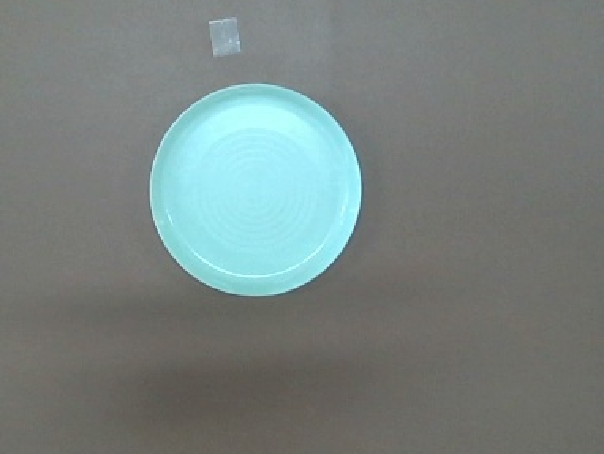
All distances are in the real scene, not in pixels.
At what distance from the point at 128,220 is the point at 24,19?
0.194 m

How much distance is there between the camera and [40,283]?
540mm

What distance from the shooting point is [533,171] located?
0.572 metres

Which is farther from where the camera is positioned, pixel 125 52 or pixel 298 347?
pixel 298 347

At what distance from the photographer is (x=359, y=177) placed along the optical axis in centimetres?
55.5

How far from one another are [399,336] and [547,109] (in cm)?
23.8

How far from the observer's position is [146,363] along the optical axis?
0.559 m

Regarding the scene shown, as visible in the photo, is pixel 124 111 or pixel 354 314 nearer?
pixel 124 111

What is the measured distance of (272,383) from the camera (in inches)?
22.53

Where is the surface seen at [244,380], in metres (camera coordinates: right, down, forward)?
(-0.055, 0.145, 0.569)

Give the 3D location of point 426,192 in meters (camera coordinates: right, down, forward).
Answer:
(0.109, -0.030, 0.565)

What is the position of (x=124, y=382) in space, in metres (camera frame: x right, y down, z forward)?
(-0.168, 0.147, 0.559)

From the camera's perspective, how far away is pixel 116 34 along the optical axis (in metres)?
0.522

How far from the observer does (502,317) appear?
1.920ft

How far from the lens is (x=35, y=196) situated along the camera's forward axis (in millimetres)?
531

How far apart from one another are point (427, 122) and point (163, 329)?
302 millimetres

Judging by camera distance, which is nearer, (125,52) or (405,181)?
(125,52)

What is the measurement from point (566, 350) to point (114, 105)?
47.1 cm

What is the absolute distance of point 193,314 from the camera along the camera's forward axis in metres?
0.558

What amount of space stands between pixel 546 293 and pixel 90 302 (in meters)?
0.420

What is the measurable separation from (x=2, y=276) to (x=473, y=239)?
0.432 m
